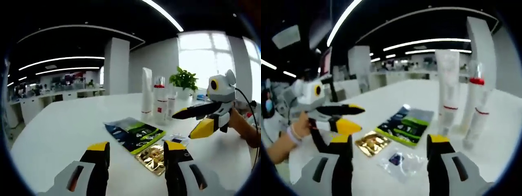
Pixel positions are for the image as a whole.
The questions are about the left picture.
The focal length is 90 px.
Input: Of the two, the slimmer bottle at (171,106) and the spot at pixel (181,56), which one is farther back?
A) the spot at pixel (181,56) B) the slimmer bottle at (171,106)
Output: A
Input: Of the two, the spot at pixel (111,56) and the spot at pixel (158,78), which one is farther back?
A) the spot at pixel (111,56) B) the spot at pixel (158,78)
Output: A
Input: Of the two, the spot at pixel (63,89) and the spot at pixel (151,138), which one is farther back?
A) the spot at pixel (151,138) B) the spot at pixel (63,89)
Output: B
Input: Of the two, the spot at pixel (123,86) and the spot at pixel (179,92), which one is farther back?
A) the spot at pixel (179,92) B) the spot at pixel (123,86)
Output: B
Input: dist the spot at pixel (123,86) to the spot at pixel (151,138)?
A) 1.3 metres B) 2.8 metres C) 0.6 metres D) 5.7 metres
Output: B
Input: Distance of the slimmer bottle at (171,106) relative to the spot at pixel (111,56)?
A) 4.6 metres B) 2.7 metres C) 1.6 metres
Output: B
